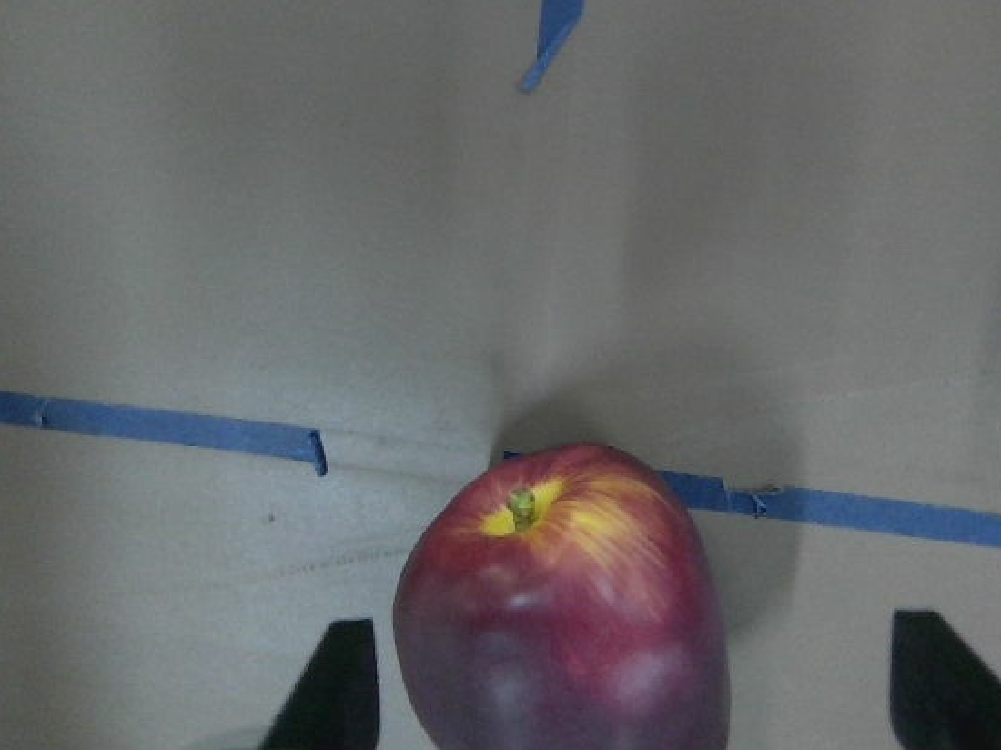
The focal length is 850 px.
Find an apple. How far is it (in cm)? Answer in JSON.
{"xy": [559, 630], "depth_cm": 16.9}
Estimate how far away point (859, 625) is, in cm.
22.8
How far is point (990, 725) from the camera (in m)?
0.111
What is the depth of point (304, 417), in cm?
22.8
